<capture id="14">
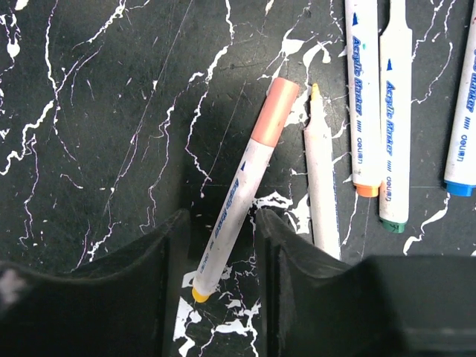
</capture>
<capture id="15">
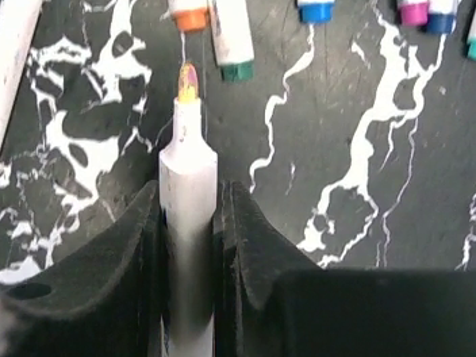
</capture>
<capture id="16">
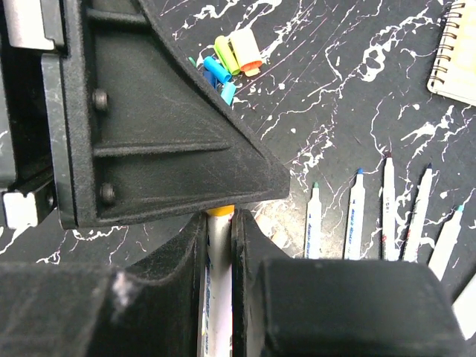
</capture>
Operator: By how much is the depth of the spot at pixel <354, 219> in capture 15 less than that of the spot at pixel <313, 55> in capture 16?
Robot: 95 millimeters
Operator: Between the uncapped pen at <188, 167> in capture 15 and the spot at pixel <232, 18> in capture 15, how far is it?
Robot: roughly 76 millimeters
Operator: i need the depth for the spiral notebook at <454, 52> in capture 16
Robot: roughly 285 millimeters
